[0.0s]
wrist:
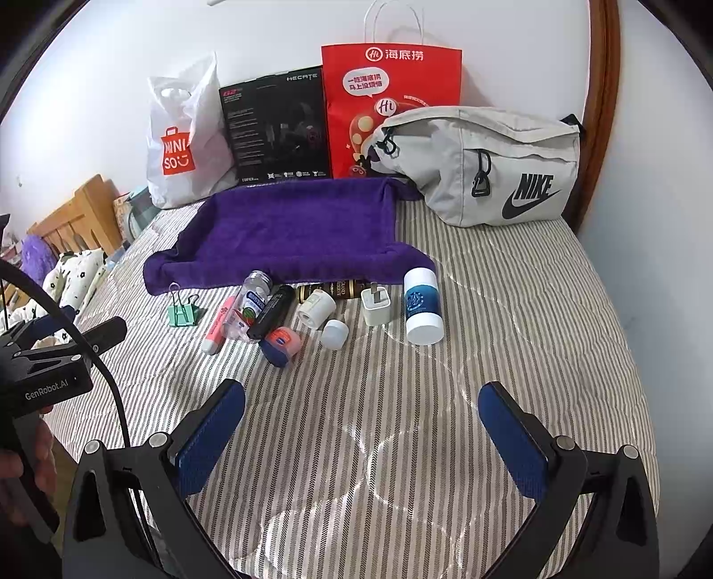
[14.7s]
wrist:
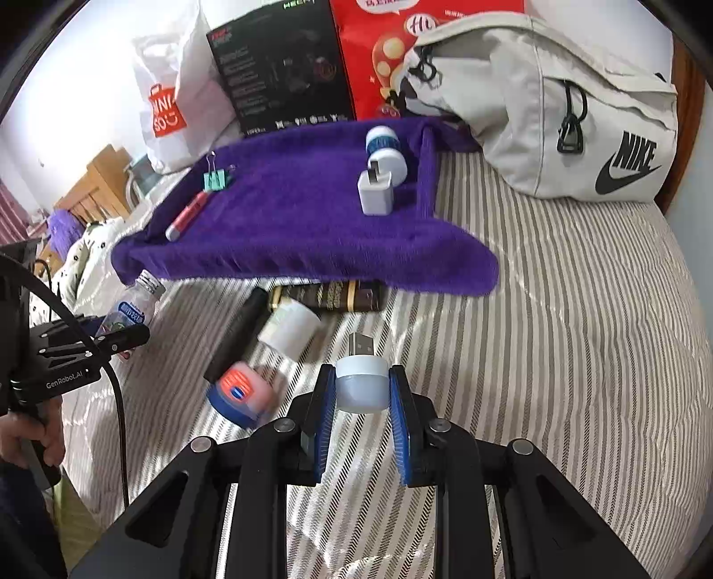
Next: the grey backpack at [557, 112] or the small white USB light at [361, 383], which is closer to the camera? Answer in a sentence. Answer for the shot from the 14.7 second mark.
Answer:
Comparing the grey backpack at [557, 112] and the small white USB light at [361, 383], the smaller distance from the camera belongs to the small white USB light.
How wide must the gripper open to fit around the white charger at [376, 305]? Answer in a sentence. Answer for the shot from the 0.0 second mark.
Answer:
Side to side, the width of the white charger at [376, 305] is about 29 mm.
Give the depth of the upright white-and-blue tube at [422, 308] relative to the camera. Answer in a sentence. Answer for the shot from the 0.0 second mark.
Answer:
The upright white-and-blue tube at [422, 308] lies at roughly 253 mm from the camera.
